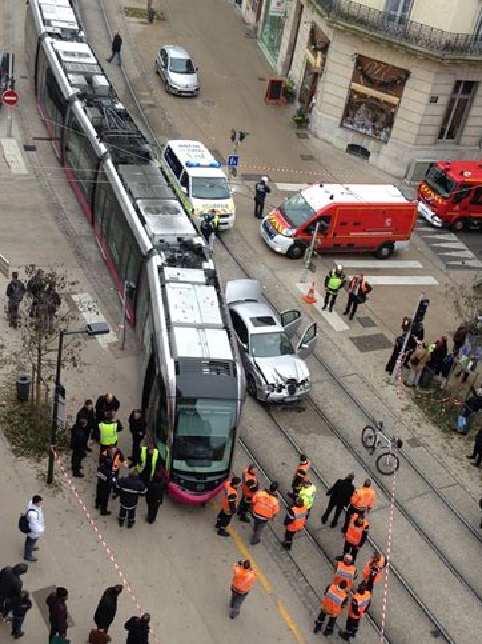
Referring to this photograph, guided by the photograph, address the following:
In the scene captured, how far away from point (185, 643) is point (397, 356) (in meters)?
11.1

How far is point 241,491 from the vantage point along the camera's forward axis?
1874cm

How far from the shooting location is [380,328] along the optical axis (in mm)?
26854

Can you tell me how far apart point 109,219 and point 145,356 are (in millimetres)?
6301

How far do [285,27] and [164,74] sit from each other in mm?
6938

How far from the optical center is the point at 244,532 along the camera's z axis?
18.6 metres

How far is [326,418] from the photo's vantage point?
22.5 meters

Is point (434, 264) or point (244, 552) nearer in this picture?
point (244, 552)

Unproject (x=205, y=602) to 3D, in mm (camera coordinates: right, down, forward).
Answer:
(-681, 5397, 16826)

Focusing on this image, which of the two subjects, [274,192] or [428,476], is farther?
[274,192]

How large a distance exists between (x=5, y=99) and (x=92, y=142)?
611 cm

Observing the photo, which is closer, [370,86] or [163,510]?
[163,510]

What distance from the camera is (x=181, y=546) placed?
58.8 ft

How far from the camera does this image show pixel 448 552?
19325mm

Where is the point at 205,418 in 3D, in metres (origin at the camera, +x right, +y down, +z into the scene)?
(-0.72, 1.96, 17.89)

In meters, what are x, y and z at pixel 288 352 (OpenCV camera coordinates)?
(1.23, 0.80, 22.86)

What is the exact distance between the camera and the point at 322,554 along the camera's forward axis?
731 inches

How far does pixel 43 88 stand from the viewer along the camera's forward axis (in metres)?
33.2

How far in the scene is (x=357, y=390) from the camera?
938 inches

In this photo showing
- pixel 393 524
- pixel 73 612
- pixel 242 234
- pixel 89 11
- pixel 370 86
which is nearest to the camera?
pixel 73 612

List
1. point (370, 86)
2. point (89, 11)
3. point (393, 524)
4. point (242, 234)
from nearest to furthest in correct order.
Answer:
point (393, 524) < point (242, 234) < point (370, 86) < point (89, 11)

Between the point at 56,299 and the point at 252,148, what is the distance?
17621mm

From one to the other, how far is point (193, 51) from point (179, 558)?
1277 inches
